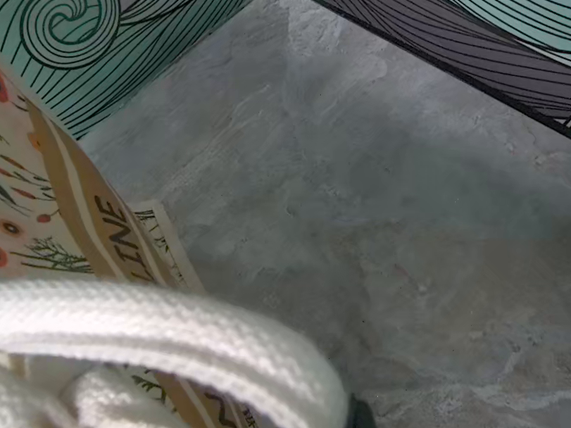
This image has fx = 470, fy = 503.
Guess how far the spot at 456,61 is from the lens. Measure in centimeters. Round it. Digits only. -> 52
Depth-wise, the spot at 469,409 or the spot at 258,46: which comes first? -> spot at 469,409
In three-dimensional space, how far apart are the spot at 53,135 and the spot at 469,409? Measure in centimeters. Round it. Digits only. -> 33
Which sits further from the lens, the spot at 85,103 or the spot at 457,210? -> spot at 85,103
Where along the depth axis is the spot at 310,36, counting from the camera? Measure in centimeters. Round it. Digits only. -> 57
How far from the camera would you say the spot at 53,135 is? Measure in centimeters. Round it. Digits only. -> 27
Compute the norm of the vector from the spot at 258,46 to the spot at 457,210. Measure in centimeters. Round it. Digits only. -> 31
